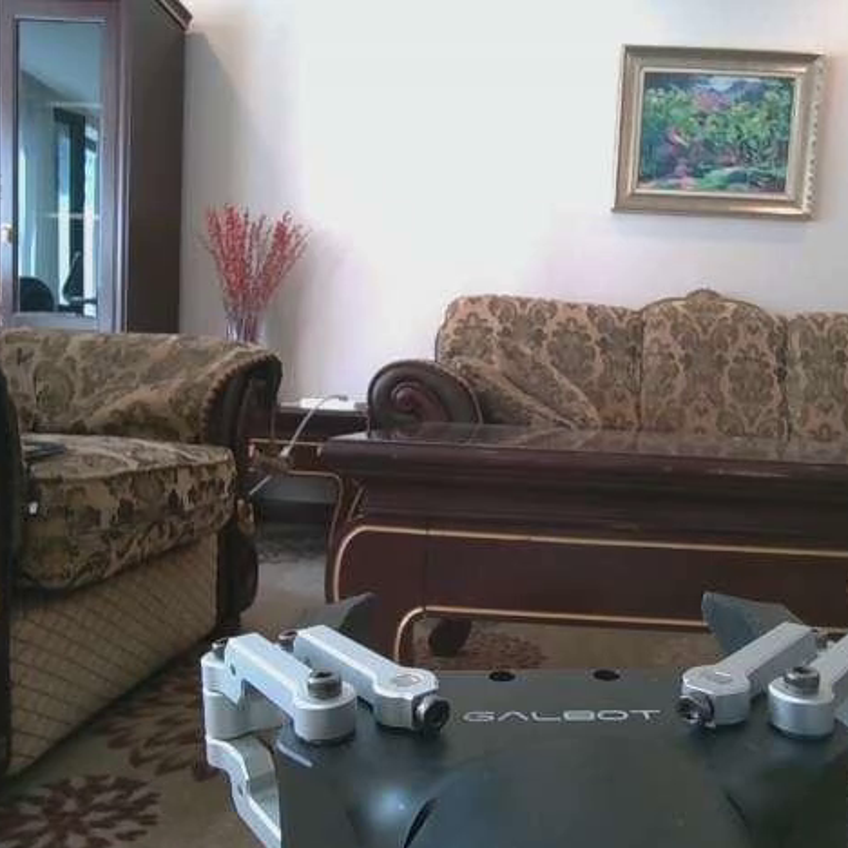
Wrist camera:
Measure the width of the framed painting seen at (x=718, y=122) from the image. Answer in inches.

The framed painting seen at (x=718, y=122): about 30.2 in.

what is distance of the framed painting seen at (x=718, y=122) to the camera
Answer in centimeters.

I'd say 280.9 cm.

